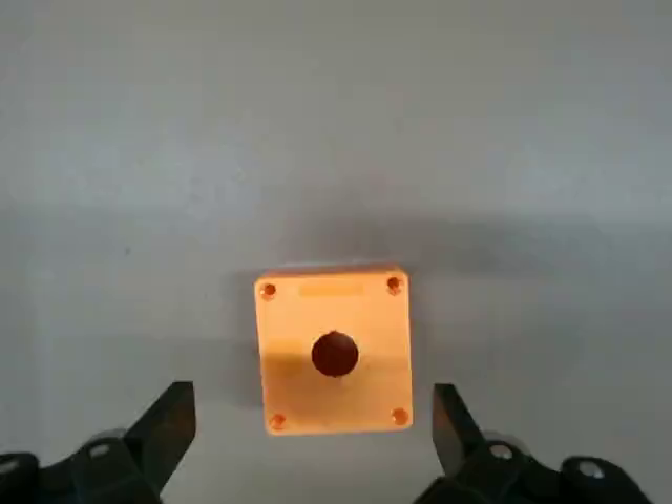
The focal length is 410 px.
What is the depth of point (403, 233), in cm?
21.5
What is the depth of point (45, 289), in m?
0.218
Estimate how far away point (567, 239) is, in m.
0.215
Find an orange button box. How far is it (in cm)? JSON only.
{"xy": [334, 348], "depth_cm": 20.3}
